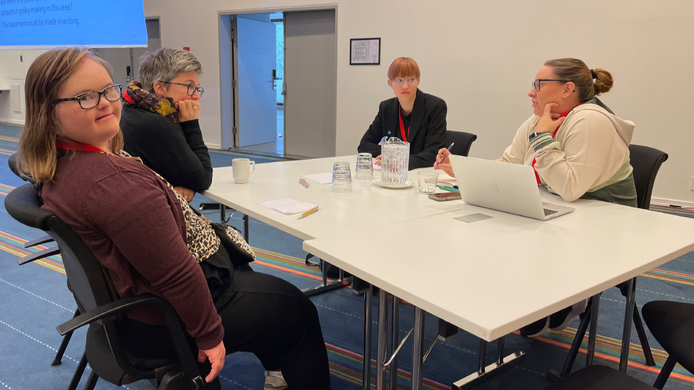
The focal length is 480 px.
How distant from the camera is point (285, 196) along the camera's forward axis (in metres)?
1.85

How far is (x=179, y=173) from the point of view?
1.84 metres

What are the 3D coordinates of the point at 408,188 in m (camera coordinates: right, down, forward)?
(0.26, -0.03, 2.04)

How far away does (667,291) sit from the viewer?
2672 millimetres

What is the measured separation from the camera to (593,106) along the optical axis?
5.95 ft

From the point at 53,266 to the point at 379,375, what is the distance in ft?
7.94

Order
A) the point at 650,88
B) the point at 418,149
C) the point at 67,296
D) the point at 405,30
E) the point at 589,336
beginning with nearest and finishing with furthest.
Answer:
the point at 589,336 → the point at 67,296 → the point at 418,149 → the point at 650,88 → the point at 405,30

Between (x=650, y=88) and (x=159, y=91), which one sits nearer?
(x=159, y=91)

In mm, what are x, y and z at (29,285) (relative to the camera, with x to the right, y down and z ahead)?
(-1718, 490, 2611)

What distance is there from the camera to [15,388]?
1.75 m

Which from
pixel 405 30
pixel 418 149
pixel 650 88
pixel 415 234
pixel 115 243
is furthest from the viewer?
pixel 405 30

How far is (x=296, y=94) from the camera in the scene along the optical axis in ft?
22.5

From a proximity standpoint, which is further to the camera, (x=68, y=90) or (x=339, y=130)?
(x=339, y=130)

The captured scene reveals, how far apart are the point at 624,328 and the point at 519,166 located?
76cm

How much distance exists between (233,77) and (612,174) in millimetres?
6450

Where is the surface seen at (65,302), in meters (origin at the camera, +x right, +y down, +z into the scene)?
(-1.41, 0.54, 2.42)

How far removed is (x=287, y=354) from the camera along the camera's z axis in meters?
1.41

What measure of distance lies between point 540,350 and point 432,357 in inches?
19.2

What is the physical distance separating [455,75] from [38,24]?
4413mm

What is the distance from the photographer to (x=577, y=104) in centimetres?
196

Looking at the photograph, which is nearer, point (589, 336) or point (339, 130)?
point (589, 336)

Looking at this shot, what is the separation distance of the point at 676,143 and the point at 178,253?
185 inches

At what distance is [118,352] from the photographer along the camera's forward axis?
1.11 meters
